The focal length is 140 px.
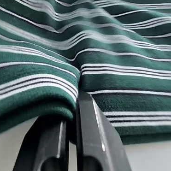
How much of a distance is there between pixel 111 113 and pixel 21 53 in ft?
0.231

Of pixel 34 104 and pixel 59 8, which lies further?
pixel 59 8

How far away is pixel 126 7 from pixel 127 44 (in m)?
0.068

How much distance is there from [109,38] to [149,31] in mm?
55

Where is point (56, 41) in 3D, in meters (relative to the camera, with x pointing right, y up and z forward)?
(-0.029, 0.043, 0.134)

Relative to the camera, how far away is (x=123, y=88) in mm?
106

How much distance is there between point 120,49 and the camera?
131mm

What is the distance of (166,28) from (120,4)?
0.059 m

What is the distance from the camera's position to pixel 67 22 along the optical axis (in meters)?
0.149

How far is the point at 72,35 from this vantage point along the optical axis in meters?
0.135

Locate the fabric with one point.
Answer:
[88,44]

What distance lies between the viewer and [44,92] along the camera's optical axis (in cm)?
6.2

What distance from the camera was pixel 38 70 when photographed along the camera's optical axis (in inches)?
2.73

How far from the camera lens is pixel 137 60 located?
0.128m

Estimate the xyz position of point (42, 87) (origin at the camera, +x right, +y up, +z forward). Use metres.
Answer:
(-0.020, -0.001, 0.063)

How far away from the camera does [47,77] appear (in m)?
0.067

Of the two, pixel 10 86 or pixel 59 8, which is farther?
pixel 59 8

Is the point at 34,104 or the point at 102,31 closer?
the point at 34,104
